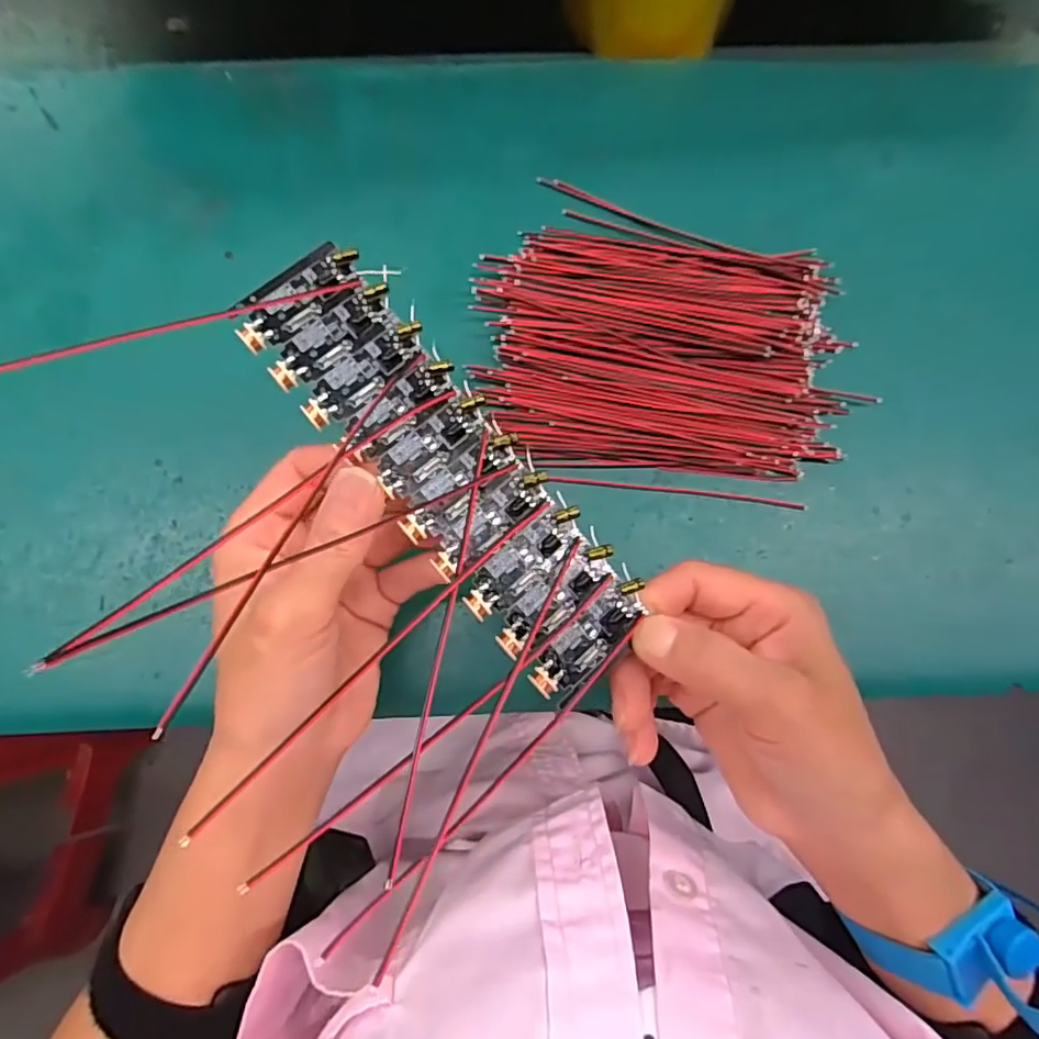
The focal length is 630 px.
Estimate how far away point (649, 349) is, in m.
0.276
